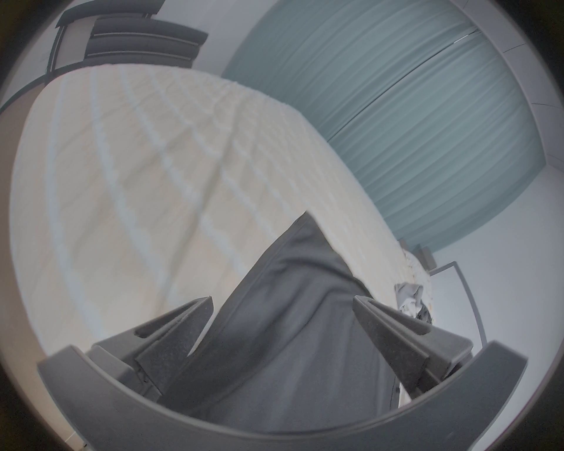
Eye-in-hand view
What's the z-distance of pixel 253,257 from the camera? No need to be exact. It's 19 centimeters away.
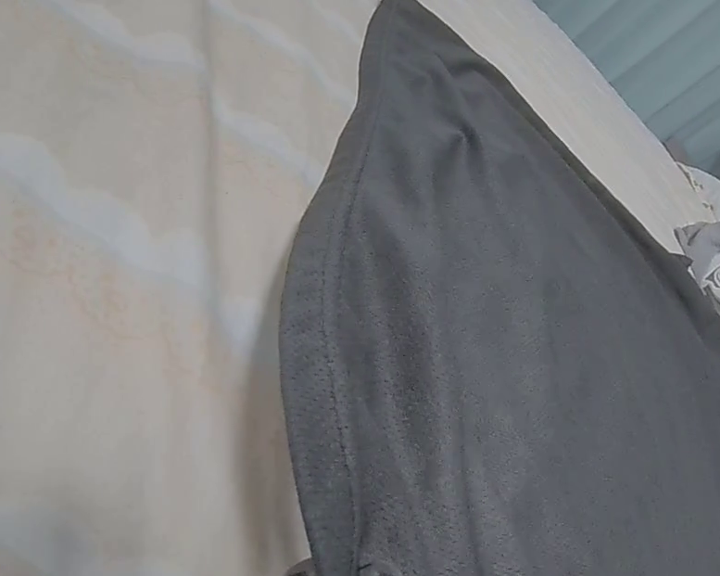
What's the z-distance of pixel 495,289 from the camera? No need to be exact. It's 22 centimeters away.
